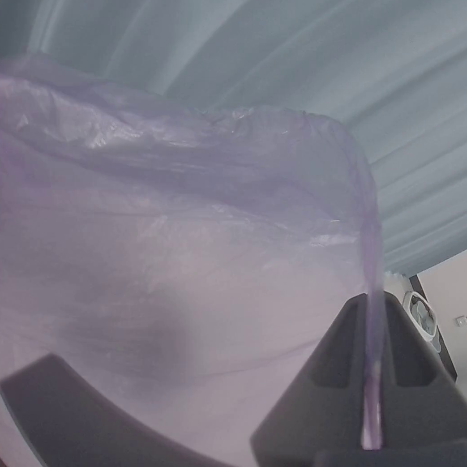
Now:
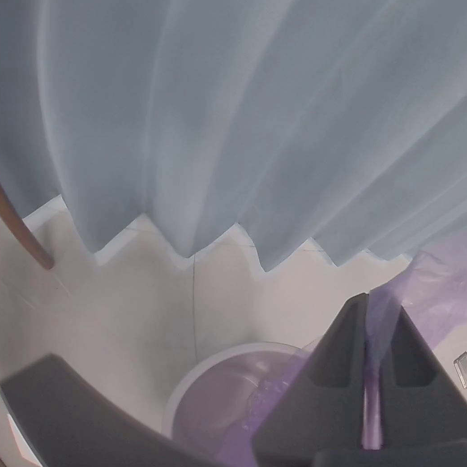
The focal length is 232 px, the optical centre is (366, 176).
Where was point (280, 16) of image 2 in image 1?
[195, 51]
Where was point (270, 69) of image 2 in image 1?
[185, 79]
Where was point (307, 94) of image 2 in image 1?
[216, 97]
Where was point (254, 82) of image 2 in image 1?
[174, 85]
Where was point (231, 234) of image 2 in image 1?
[139, 197]
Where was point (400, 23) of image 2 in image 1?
[290, 61]
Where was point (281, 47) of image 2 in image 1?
[194, 67]
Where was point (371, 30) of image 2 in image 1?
[270, 62]
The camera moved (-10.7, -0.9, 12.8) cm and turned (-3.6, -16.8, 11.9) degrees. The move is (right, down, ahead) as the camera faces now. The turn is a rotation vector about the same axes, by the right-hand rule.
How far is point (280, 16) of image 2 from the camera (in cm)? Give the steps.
Match in image 1: (195, 51)
Lens distortion: too large to triangulate
Estimated depth ~ 15.3 cm
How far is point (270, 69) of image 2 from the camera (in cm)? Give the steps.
Match in image 1: (185, 79)
Lens distortion: too large to triangulate
Estimated depth ~ 19.5 cm
